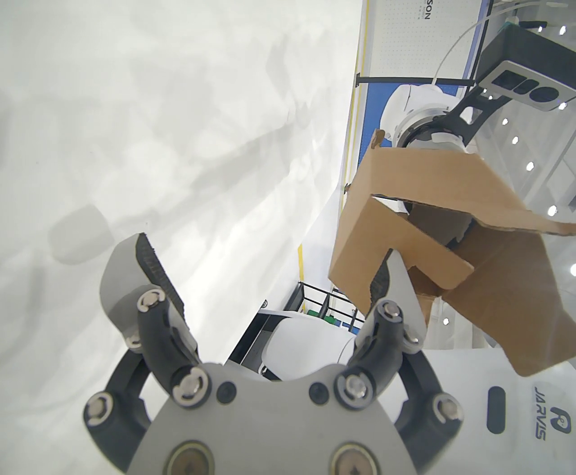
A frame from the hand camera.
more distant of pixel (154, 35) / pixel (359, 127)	pixel (359, 127)
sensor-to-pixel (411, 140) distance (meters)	0.234
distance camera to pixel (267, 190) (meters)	0.303
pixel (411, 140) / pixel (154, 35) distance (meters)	0.253
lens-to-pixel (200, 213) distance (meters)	0.202
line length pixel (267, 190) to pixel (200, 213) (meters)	0.126
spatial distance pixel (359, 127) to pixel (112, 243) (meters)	3.222
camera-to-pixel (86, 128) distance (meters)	0.107
